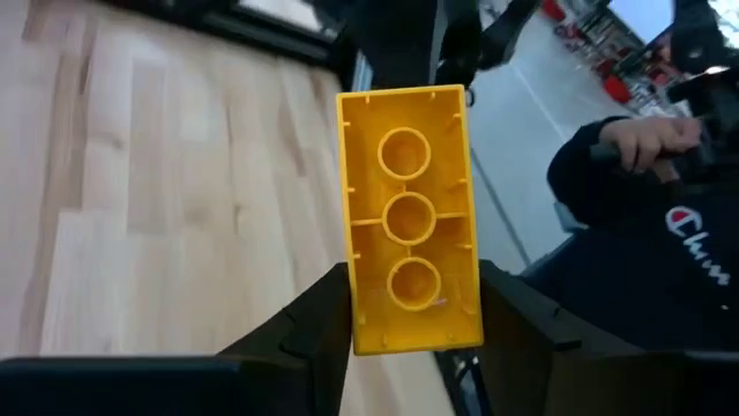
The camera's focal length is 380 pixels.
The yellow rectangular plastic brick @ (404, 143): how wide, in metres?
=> Close to 0.031 m.
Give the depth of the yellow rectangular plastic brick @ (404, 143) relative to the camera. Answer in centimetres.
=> It's roughly 9.3 cm from the lens.
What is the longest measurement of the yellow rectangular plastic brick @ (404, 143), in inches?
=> I'd guess 2.5 in.
